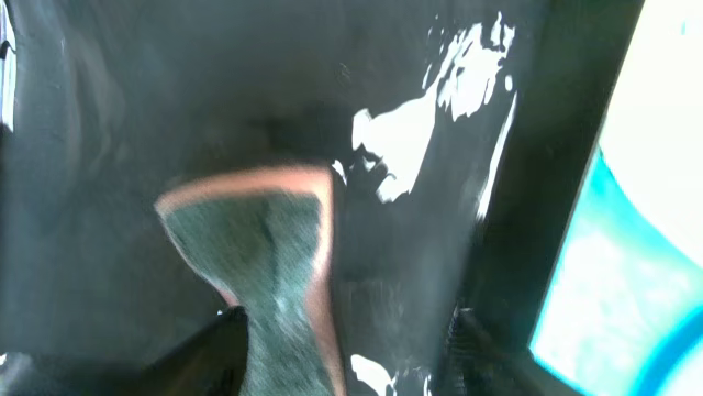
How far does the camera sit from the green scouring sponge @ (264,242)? 11.0 centimeters
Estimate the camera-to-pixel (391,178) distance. 13.5 centimeters
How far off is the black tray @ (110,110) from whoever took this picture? 12.2 centimeters
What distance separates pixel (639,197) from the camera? 14.0 centimeters
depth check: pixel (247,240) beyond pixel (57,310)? no
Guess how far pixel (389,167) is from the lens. 13.4 centimeters
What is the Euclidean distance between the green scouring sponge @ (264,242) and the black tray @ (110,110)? 7.3 centimeters
